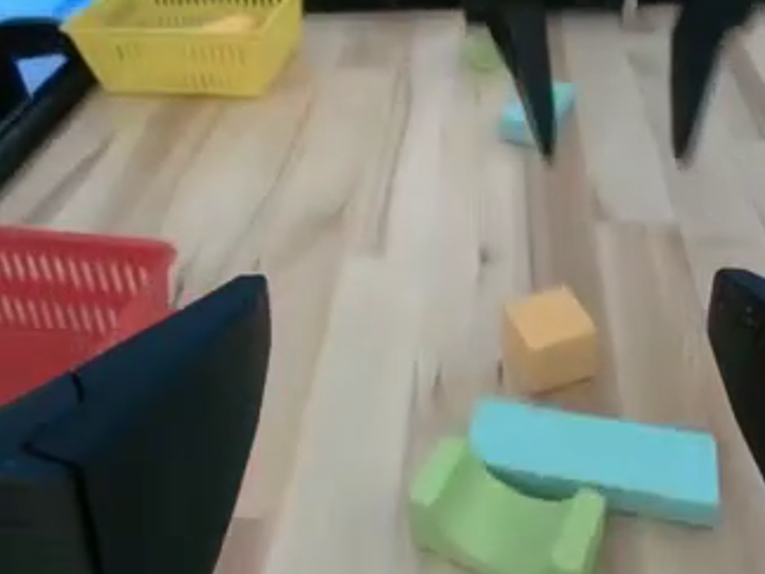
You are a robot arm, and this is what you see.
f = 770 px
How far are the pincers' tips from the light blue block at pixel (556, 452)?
0.195 m

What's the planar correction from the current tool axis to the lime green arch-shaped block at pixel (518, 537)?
right by 0.024 m and down by 0.153 m

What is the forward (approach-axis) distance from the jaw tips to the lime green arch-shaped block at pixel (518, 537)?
0.110 m

